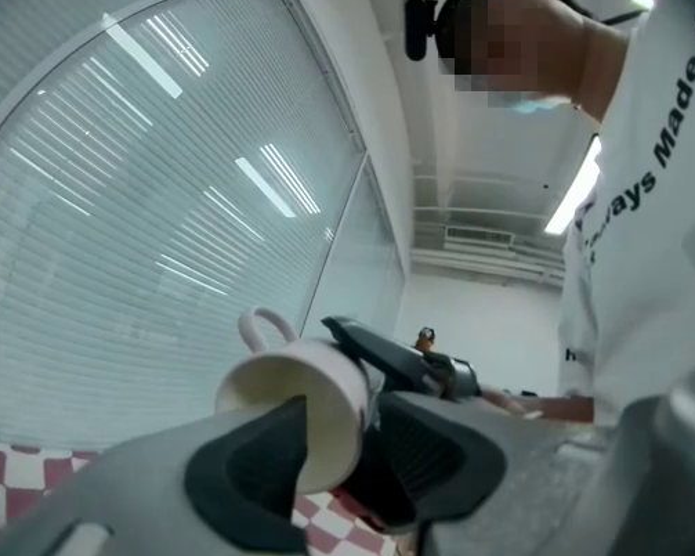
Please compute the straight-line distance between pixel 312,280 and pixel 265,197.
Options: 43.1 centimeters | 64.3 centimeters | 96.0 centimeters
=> 43.1 centimeters
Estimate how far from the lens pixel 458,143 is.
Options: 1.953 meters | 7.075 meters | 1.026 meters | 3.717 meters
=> 1.953 meters
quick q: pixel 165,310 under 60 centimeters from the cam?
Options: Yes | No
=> Yes
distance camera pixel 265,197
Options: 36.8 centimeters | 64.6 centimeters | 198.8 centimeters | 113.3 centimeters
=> 64.6 centimeters
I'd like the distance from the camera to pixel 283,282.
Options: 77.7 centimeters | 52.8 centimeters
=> 77.7 centimeters
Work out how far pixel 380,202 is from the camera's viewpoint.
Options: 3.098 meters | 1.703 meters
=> 1.703 meters
